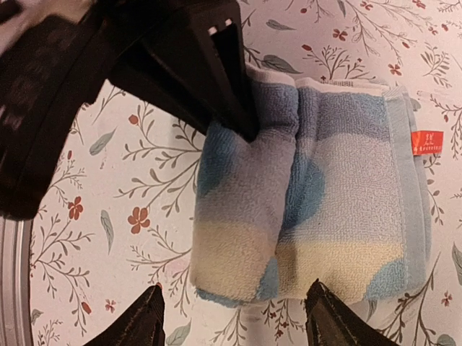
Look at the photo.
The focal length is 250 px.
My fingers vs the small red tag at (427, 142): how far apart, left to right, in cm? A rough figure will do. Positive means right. 12
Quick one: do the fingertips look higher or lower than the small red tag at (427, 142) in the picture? lower
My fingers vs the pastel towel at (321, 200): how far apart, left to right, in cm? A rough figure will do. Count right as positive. 4
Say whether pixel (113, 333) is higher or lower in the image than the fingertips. lower
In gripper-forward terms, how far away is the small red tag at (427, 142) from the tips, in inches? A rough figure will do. 2
